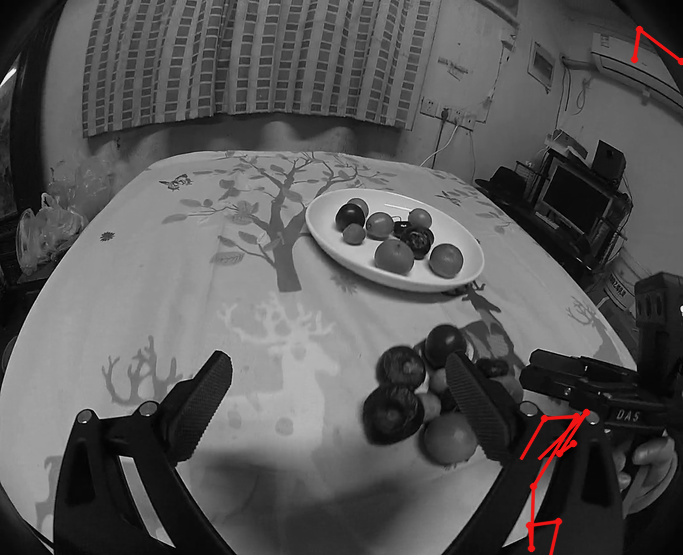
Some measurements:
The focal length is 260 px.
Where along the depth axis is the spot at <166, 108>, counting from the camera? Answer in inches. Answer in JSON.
{"estimate_in": 24.2}
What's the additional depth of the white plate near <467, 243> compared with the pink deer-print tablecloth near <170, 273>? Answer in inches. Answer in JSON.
{"estimate_in": 4.8}
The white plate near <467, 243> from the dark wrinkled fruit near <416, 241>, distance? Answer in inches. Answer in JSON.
{"estimate_in": 4.2}
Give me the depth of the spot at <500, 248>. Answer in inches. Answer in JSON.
{"estimate_in": 16.7}
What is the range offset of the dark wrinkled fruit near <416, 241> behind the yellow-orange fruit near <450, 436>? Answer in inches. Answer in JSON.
{"estimate_in": 7.4}
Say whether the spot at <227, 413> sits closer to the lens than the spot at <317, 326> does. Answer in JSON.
{"estimate": true}
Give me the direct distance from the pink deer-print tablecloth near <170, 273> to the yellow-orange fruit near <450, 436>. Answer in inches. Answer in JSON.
{"estimate_in": 11.9}
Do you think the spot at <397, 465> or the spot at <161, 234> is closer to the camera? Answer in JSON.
{"estimate": "spot at <397, 465>"}
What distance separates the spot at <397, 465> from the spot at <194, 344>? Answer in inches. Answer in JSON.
{"estimate_in": 7.3}
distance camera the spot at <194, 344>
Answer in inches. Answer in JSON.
{"estimate_in": 7.7}
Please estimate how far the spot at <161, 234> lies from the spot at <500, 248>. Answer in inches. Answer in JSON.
{"estimate_in": 22.0}
